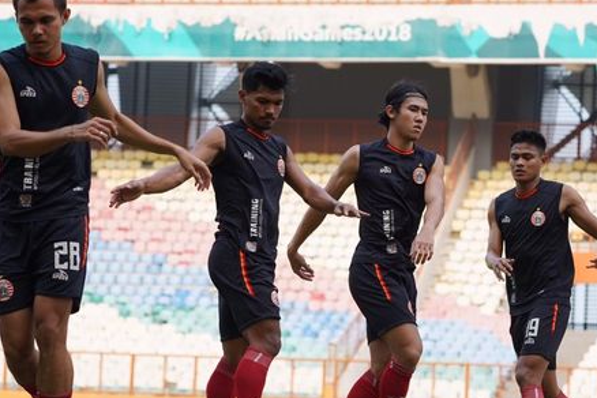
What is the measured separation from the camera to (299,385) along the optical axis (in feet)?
80.0

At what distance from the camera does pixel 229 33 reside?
29955mm

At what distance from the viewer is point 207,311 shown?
27114 mm

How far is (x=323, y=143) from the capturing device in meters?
32.1

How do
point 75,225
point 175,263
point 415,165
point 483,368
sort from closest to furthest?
1. point 75,225
2. point 415,165
3. point 483,368
4. point 175,263

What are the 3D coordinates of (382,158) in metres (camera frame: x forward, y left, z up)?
(11.37, -0.52, 0.25)

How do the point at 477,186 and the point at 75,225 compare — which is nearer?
the point at 75,225

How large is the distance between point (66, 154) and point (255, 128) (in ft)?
6.05

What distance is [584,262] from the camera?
27436mm

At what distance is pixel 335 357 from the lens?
80.0 ft

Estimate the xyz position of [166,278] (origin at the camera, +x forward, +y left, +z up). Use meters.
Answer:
(28.20, 2.02, -1.23)

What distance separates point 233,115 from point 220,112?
10.1 inches

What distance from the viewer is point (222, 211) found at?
1066 centimetres

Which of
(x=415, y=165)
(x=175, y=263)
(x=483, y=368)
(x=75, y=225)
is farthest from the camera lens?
(x=175, y=263)

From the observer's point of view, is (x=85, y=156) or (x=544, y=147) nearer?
(x=85, y=156)

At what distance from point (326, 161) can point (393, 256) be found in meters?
19.8

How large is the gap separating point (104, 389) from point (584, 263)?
7547 millimetres

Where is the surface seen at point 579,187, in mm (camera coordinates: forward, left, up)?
(29274, -4526, 186)

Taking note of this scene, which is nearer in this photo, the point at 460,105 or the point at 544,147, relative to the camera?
the point at 544,147

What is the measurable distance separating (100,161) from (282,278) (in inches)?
204

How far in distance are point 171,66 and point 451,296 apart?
9.06 meters

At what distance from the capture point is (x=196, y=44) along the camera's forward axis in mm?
30179

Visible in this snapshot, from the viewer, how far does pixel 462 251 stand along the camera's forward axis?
2833cm
